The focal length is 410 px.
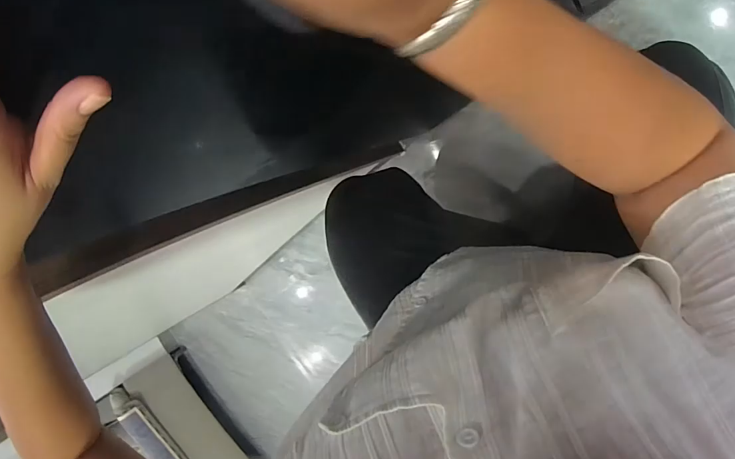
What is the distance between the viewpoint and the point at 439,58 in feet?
0.535

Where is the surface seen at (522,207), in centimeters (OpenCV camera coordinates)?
(32.8, -4.5, 82.9)

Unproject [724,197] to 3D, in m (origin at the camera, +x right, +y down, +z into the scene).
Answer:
(0.191, -0.013, 0.160)

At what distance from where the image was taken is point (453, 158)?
2.665 ft

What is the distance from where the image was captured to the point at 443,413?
0.647 ft

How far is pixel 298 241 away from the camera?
130.1 centimetres

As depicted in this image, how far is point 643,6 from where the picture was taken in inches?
21.53

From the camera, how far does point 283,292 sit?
1.411 meters

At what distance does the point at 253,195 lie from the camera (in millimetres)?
594

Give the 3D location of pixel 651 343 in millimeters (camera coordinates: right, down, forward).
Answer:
(128, 58, 153)

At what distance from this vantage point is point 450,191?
82.7 cm

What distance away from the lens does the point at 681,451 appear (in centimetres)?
11.6

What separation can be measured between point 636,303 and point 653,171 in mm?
81
